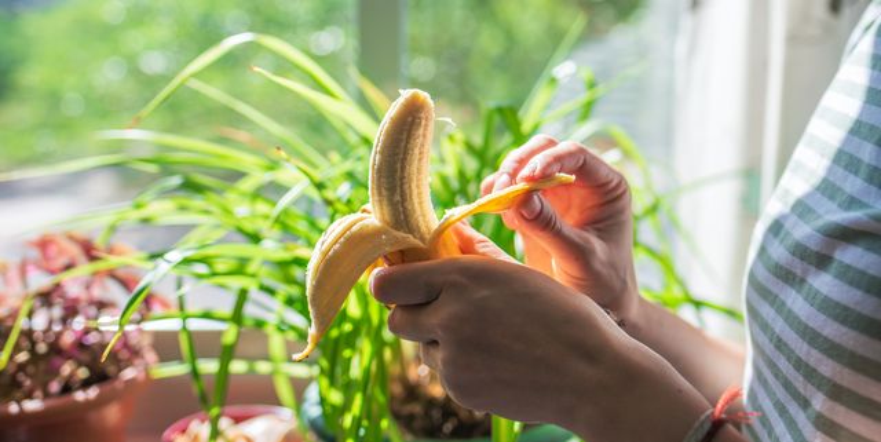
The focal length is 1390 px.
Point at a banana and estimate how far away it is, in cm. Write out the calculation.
Location: (393, 214)
Edge pixels: (293, 357), (434, 112)
Span in pixels = sqrt((434 - 293)^2 + (357 - 112)^2) = 283 px
Real span: about 15.5 cm
Distance from the camera = focal length * real span / span in pixels = 1390 * 15.5 / 283 = 76.1 cm
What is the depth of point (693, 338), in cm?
99.4
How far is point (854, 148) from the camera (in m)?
0.862
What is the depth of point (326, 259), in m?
0.761
